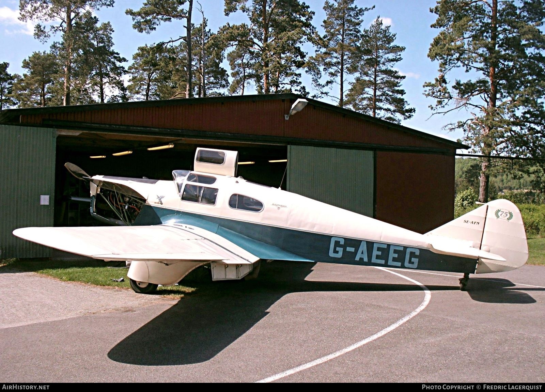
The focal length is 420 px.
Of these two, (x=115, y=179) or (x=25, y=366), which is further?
(x=115, y=179)

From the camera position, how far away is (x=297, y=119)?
51.6 ft

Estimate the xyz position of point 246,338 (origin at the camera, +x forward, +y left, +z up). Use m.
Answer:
(6.04, 0.37, -2.05)

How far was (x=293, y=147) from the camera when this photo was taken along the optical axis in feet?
50.5

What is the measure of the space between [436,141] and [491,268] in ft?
34.8

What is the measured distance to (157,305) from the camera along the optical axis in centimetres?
781

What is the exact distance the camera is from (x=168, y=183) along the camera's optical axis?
10477 mm

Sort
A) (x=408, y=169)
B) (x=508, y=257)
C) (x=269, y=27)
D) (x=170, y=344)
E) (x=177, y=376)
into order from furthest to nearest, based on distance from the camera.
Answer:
1. (x=269, y=27)
2. (x=408, y=169)
3. (x=508, y=257)
4. (x=170, y=344)
5. (x=177, y=376)

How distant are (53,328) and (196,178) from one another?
4.69 metres

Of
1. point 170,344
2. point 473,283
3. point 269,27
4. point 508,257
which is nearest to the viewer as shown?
point 170,344

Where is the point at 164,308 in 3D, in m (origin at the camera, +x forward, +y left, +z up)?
(7.66, 1.98, -2.05)

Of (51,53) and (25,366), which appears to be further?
(51,53)

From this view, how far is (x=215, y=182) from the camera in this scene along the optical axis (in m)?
9.86

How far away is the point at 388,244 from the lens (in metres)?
8.77

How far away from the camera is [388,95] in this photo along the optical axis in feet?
141

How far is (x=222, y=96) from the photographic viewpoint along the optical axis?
13.9 m

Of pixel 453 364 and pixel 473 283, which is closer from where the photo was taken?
pixel 453 364

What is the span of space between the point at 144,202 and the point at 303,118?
24.6ft

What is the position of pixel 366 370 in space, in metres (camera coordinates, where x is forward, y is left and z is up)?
(4.82, -1.08, -2.02)

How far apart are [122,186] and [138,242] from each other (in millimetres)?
4750

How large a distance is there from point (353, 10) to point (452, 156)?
27843 millimetres

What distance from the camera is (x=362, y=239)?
29.0 ft

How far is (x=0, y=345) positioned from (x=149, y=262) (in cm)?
292
